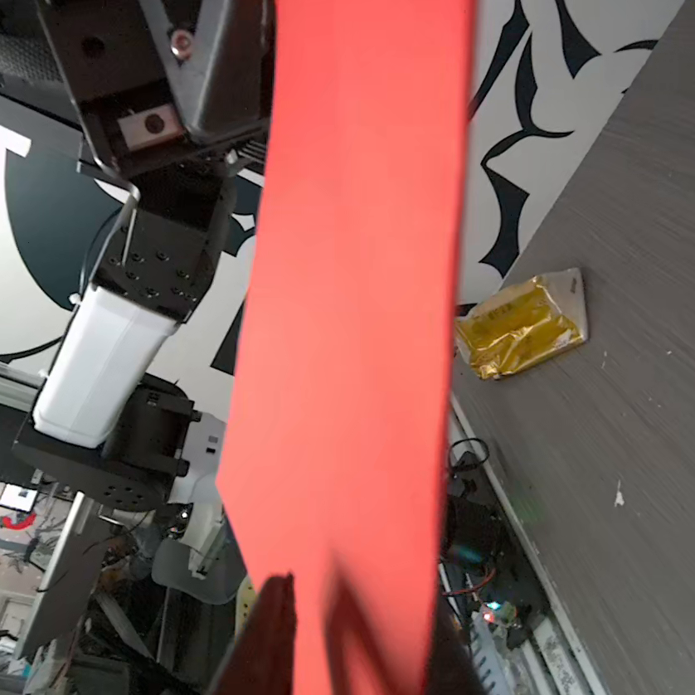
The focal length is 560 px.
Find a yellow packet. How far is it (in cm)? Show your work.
Location: (528, 325)
Edges: (510, 287), (539, 361)
Size in pixels = sqrt((539 - 510)^2 + (361 - 287)^2) = 79 px
Physical size: about 8.4 cm
Distance = focal length * physical size / size in pixels = 560 * 8.4 / 79 = 59.5 cm
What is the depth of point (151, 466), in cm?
43.8
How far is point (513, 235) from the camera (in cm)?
80.2
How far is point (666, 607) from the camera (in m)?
0.424
